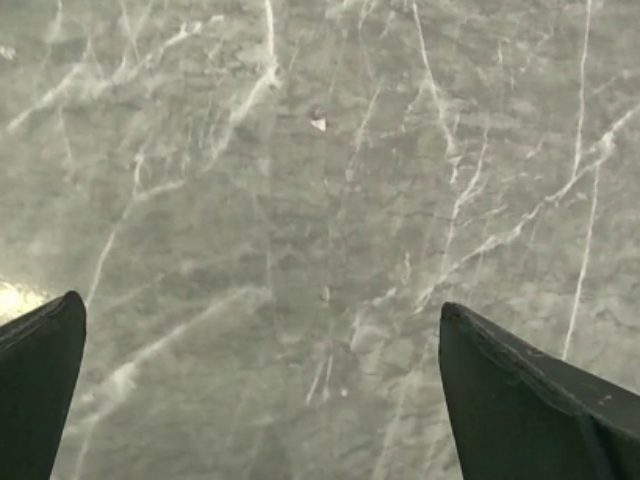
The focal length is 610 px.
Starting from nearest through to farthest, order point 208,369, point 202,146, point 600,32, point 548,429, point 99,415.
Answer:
point 548,429
point 99,415
point 208,369
point 202,146
point 600,32

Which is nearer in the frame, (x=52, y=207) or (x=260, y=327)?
(x=52, y=207)

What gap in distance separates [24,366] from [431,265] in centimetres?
29.8

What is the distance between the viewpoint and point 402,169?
390mm

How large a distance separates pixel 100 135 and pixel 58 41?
57mm

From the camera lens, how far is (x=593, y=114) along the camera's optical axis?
46.6 centimetres

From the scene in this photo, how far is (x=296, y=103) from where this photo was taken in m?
0.369

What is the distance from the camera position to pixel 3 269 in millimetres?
288

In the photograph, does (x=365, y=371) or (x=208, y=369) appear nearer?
(x=208, y=369)

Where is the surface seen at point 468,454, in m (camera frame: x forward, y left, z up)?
(0.132, -0.032, -0.046)

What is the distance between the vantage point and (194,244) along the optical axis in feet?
1.075

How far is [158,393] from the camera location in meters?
0.305

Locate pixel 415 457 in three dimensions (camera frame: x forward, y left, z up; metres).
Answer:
(0.353, -0.054, -0.124)

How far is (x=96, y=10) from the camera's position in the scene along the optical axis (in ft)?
1.091

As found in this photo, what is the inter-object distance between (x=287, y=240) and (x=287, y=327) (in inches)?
1.95

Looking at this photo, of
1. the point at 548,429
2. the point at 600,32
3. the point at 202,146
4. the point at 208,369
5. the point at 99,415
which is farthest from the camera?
the point at 600,32

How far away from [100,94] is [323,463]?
233 millimetres

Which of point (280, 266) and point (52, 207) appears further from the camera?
point (280, 266)

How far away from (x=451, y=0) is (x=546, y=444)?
402 millimetres

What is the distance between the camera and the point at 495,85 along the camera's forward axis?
434 millimetres

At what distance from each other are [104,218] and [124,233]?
0.013 m

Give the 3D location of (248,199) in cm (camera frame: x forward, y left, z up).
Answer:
(34.5, 4.1, 2.3)

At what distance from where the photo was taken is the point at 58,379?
0.130 meters
